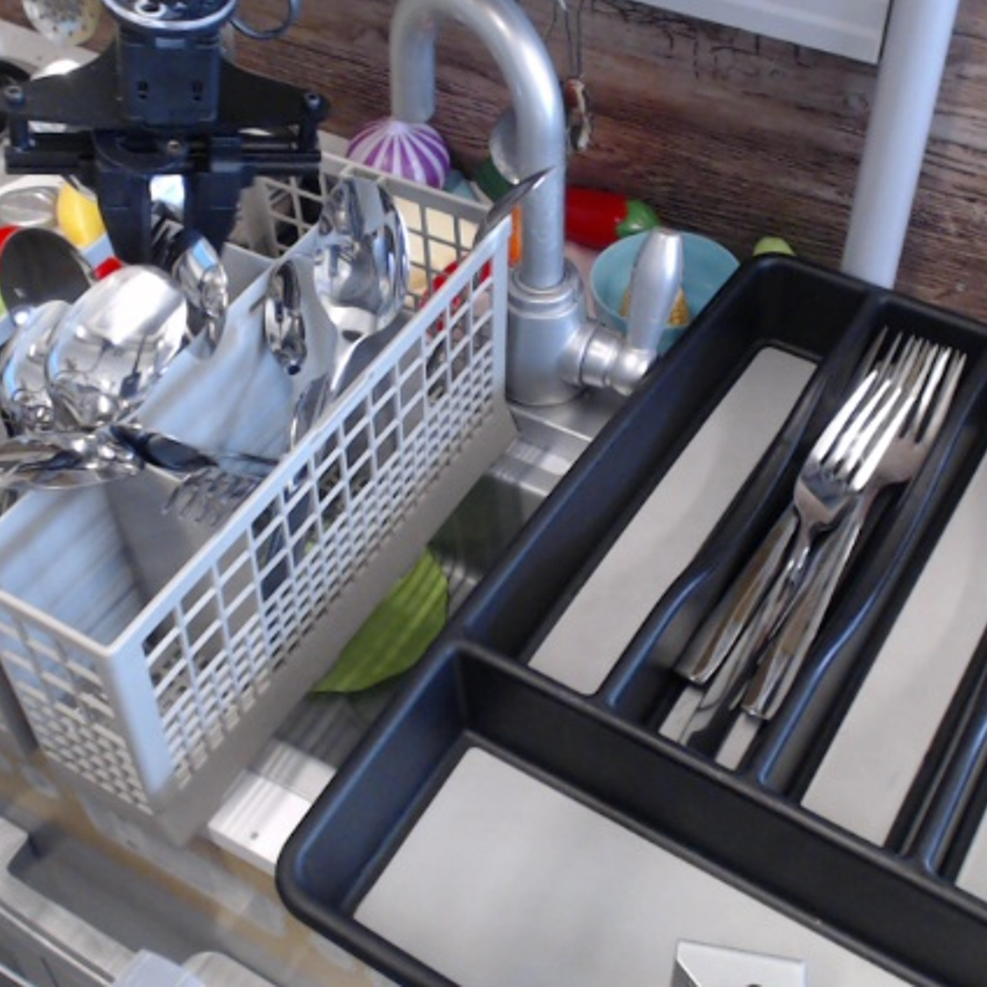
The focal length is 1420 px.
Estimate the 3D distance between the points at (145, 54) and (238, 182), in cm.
5.7
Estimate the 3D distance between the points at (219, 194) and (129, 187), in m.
0.03
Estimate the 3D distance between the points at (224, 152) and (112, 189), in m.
0.04
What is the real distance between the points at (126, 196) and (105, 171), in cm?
1.3
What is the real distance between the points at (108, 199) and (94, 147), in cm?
1.7
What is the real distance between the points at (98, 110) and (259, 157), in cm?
5.4
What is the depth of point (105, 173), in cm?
45.0
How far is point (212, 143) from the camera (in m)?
0.46
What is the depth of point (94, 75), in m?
0.45
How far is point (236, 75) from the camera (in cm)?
46.4
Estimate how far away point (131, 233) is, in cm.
47.5
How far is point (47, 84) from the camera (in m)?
0.44
